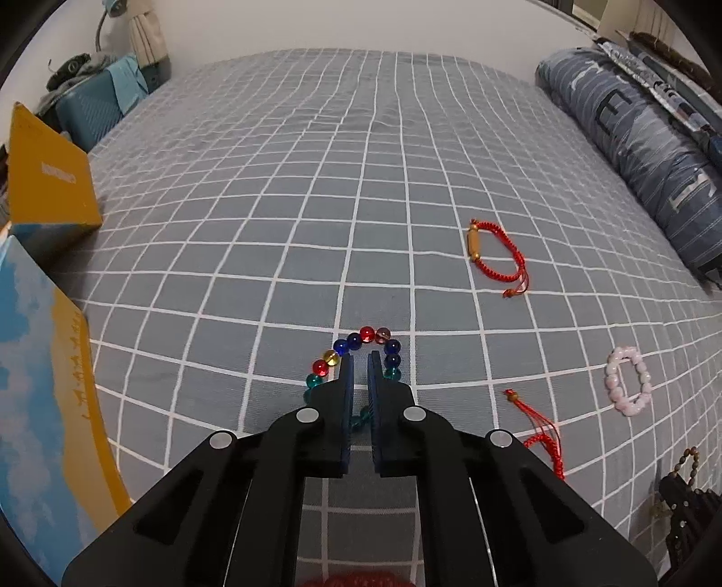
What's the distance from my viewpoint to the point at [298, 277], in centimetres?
20.0
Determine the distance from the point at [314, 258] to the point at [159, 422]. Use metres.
0.166
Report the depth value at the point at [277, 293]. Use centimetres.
19.1
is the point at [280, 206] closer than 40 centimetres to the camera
yes
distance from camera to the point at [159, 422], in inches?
5.1
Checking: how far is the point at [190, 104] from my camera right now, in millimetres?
495
